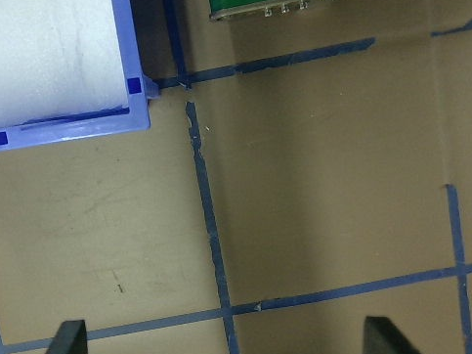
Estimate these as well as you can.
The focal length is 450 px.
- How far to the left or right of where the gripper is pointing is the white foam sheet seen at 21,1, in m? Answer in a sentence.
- To be in line with the white foam sheet seen at 21,1, the fingertips should slide 0.158 m left.
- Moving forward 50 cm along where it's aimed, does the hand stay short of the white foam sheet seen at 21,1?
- nope
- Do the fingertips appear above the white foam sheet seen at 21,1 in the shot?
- Nope.
